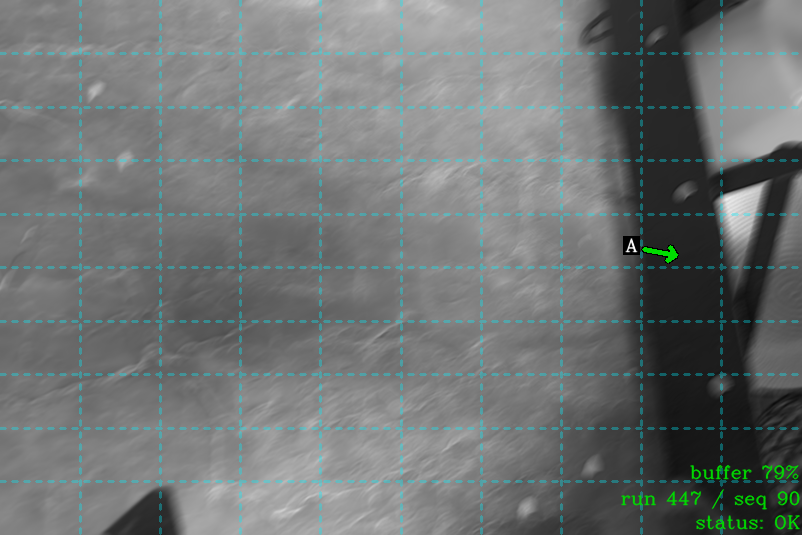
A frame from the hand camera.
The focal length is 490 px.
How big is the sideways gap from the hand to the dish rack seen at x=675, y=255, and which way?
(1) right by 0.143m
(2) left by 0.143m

1

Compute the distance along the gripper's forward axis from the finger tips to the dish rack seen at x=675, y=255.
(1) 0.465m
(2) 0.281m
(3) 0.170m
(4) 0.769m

3

